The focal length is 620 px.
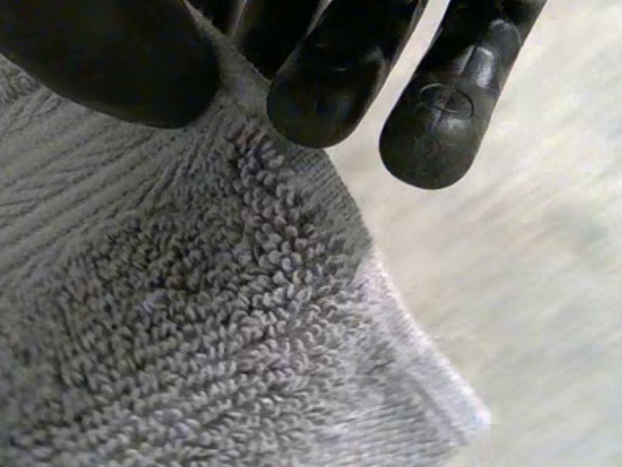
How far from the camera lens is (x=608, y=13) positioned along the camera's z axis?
1.770ft

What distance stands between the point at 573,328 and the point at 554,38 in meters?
0.24

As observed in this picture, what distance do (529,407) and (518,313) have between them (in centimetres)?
7.1

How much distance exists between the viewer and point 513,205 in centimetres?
52.3

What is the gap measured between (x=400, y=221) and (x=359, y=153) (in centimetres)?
6.6

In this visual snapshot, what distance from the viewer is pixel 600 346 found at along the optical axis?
1.670 feet

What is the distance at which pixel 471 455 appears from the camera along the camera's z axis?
502 millimetres

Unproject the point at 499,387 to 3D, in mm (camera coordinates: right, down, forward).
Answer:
(143, 118, 508)

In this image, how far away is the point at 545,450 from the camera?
50.1 cm

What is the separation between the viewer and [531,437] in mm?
502

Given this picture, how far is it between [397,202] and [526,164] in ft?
0.35

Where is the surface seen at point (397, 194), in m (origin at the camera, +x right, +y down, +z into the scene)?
(0.070, -0.033, 0.527)

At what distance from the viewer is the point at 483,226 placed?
0.52 meters

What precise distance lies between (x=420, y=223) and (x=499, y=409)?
154 millimetres

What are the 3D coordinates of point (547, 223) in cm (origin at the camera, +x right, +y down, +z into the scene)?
(18.6, -0.9, 52.1)

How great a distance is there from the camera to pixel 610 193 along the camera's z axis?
1.712 ft

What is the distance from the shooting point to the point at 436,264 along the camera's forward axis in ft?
1.71
